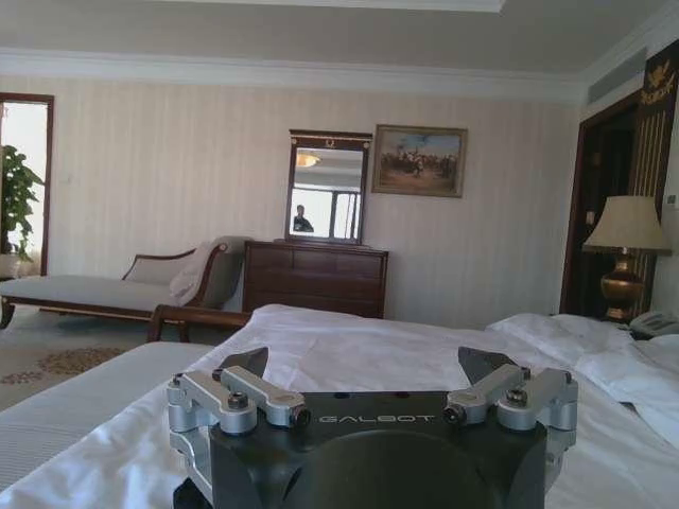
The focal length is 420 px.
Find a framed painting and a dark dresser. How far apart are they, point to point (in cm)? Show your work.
Framed painting: pixel (418, 159), depth ≈ 372.7 cm
Dark dresser: pixel (316, 276), depth ≈ 337.3 cm
Offset in the image plane ≈ 135.7 cm
Depth offset = 372.7 − 337.3 = 35.4 cm
Distance = √(offset in the image plane² + depth offset²) = √(135.7² + 35.4²) = 140.2 cm
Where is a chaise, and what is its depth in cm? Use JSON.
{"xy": [198, 278], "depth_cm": 320.5}
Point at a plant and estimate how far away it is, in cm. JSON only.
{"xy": [19, 179], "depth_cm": 444.7}
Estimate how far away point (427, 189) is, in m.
3.736
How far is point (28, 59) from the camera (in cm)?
395.5
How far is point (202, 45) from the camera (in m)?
3.515
